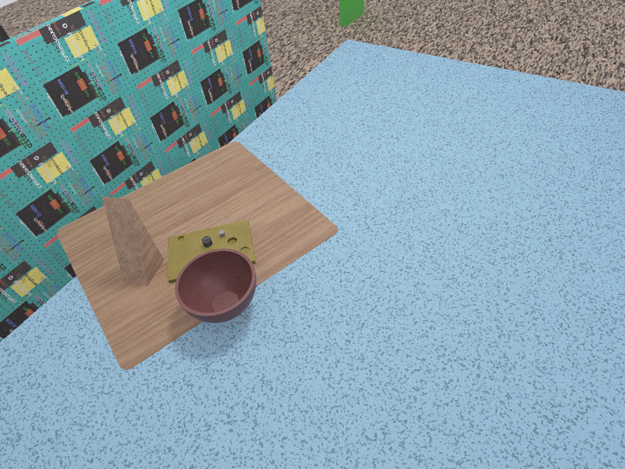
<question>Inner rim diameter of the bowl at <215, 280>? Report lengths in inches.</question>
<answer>4.4</answer>
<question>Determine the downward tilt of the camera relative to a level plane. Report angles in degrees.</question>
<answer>49</answer>
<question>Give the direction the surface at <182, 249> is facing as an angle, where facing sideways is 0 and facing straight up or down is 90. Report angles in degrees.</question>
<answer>90</answer>
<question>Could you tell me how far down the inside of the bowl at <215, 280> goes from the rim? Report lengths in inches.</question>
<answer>2.5</answer>
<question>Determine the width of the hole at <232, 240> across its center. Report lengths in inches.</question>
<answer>0.7</answer>
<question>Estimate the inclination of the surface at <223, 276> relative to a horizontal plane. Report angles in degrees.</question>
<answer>50</answer>
